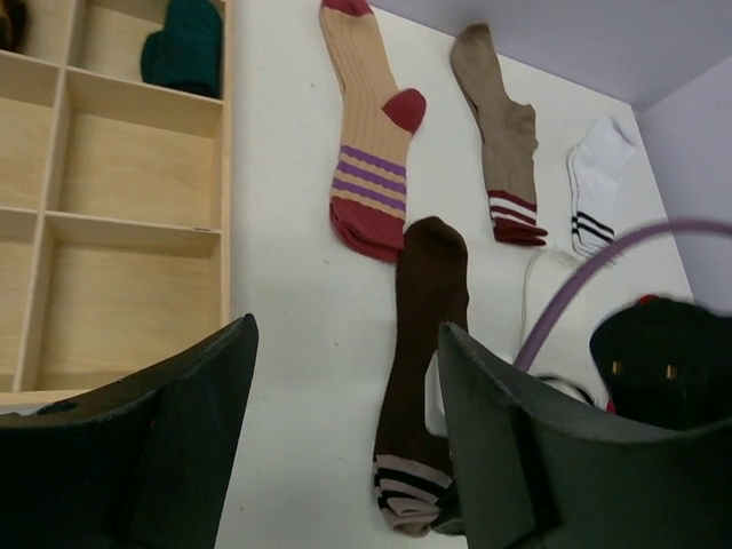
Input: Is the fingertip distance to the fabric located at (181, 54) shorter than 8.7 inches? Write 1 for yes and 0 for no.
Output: 0
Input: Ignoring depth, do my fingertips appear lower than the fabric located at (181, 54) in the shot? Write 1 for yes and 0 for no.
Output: 1
